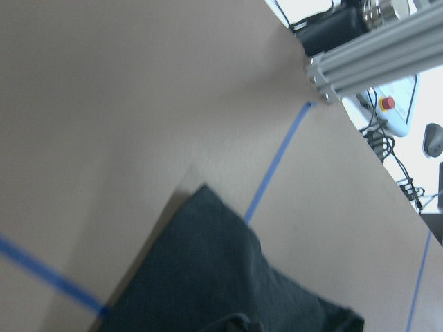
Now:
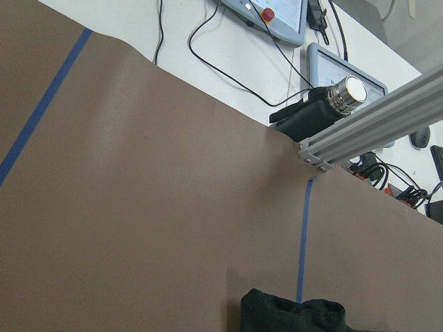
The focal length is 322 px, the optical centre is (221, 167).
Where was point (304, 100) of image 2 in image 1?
[335, 4]
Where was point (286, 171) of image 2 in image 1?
[284, 82]
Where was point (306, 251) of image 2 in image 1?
[275, 173]
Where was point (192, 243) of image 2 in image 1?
[140, 91]
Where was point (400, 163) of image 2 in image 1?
[404, 159]
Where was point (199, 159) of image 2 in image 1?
[186, 10]
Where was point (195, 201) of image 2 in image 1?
[163, 50]
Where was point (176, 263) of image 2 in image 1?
[111, 103]
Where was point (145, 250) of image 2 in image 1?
[76, 66]
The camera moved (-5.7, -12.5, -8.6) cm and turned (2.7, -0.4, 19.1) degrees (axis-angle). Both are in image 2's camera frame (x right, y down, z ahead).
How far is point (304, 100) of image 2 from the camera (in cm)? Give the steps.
Same point in image 1: (335, 4)
Lens distortion: small
Without the rotation = (335, 4) rotated by (-2.7, 0.4, -19.1) degrees = (279, -6)
Shift in y = -6 - 100 = -106 px
Pixels from centre = -6 - 167 = -173 px
Depth = (focal length * move down - pixels from centre * move ahead) / shift = (322 * (-12.5) - (-173) * (-8.6)) / (-106) = (-4025 - 1487.8) / (-106) = -5512.8 / (-106) = 52.0 cm
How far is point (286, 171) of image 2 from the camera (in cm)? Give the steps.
Same point in image 1: (284, 82)
Lens distortion: small
Without the rotation = (284, 82) rotated by (-2.7, 0.4, -19.1) degrees = (257, 82)
Shift in y = 82 - 171 = -89 px
Pixels from centre = 82 - 167 = -85 px
Depth = (focal length * move down - pixels from centre * move ahead) / shift = (322 * (-12.5) - (-85) * (-8.6)) / (-89) = (-4025 - 731) / (-89) = -4756 / (-89) = 53.4 cm
